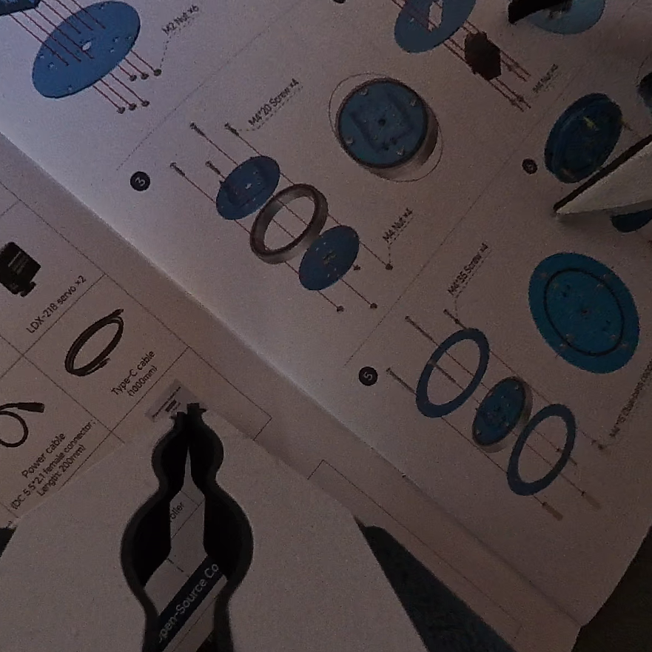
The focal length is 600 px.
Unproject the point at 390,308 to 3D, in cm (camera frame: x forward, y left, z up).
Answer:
(18.4, -1.6, 0.3)

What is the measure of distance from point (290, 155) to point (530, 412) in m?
0.102

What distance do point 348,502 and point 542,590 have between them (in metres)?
0.060

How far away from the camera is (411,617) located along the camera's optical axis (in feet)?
0.253

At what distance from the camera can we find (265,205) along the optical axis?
0.183 meters

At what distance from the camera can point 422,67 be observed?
0.224m

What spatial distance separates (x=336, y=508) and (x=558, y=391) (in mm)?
115

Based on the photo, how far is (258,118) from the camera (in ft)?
0.636

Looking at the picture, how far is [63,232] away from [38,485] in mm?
68

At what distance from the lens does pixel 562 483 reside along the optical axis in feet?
0.597

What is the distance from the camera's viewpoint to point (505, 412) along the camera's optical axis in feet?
0.605

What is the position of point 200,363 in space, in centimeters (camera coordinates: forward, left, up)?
(15.7, 3.4, -1.0)

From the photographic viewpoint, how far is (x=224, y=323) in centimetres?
16.4

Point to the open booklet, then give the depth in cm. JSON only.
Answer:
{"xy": [24, 195], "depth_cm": 15.8}

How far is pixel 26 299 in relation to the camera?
146 mm
